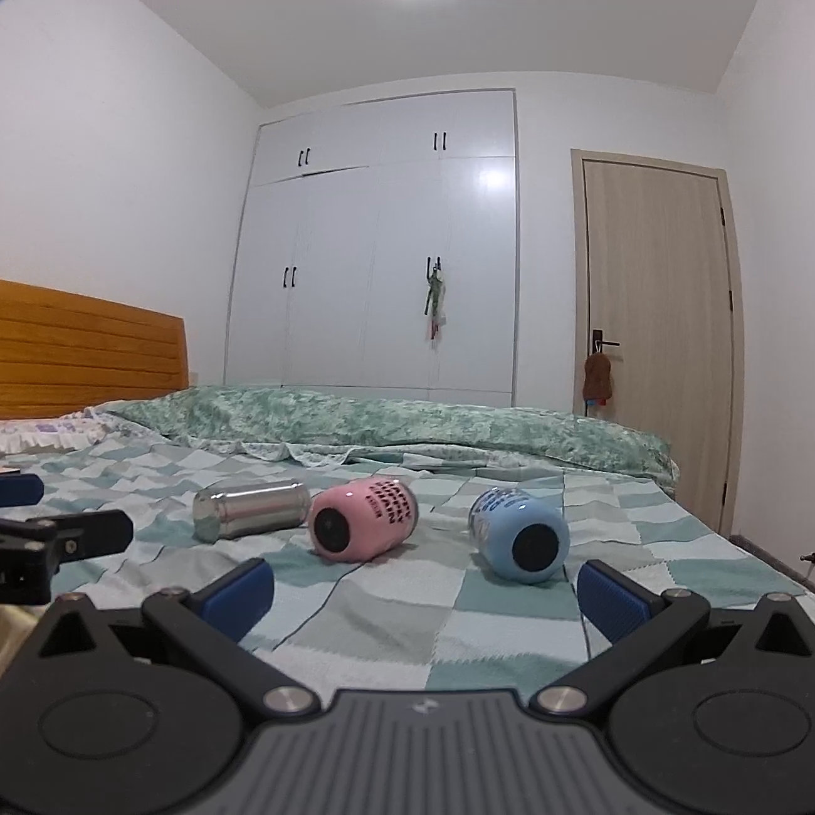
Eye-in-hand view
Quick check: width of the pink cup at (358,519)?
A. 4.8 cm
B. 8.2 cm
B
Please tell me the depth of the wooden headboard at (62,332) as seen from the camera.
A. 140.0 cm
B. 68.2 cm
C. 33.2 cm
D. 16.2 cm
A
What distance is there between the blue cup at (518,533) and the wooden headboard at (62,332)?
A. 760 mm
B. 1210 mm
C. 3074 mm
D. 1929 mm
D
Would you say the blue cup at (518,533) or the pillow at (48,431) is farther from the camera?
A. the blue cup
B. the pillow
B
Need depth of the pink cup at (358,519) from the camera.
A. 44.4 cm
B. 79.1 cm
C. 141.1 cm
A
